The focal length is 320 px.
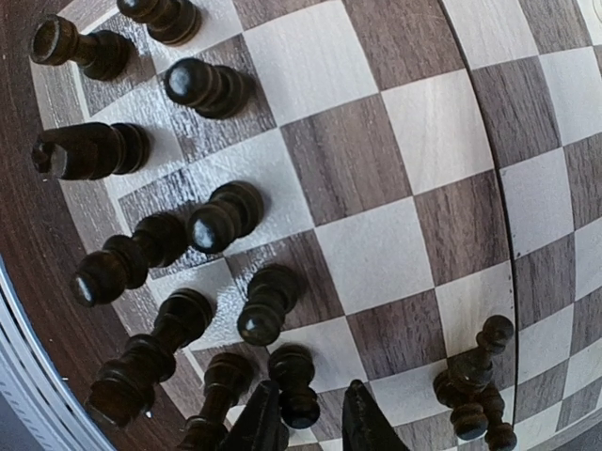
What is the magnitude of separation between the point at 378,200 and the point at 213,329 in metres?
0.070

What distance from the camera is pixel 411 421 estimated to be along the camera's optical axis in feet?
0.359

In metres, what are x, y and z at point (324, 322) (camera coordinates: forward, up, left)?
(0.100, -0.032, -0.006)

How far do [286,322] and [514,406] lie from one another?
112mm

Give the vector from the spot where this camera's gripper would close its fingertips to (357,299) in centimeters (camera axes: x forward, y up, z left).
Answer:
(0.5, 3.1, -1.5)

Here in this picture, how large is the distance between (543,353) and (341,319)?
8.8 cm

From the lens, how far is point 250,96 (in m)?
0.084

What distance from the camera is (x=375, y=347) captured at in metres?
0.101

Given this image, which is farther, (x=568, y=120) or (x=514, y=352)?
(x=514, y=352)

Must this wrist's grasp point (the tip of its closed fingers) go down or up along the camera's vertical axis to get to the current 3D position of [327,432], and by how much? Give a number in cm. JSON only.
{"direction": "down", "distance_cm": 3.3}

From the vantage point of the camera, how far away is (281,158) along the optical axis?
0.088 meters

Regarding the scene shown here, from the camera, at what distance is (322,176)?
0.289ft

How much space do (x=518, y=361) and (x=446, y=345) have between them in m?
0.037

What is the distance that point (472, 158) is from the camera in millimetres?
83

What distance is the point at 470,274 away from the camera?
9.2 centimetres

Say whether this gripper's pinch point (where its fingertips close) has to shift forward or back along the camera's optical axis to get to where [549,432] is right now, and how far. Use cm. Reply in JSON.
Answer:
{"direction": "forward", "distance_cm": 1.8}

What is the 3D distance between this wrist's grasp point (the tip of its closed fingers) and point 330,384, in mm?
17

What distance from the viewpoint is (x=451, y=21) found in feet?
0.241

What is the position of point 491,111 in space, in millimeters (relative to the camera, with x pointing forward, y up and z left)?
(79, 33, -54)

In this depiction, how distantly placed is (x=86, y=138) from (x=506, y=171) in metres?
0.116

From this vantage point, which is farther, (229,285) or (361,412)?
(229,285)

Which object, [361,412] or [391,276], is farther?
[391,276]

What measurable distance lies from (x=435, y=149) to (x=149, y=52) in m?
0.092

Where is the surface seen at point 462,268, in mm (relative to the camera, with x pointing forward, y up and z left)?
(92, -14, -49)

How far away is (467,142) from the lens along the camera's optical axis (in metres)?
0.082
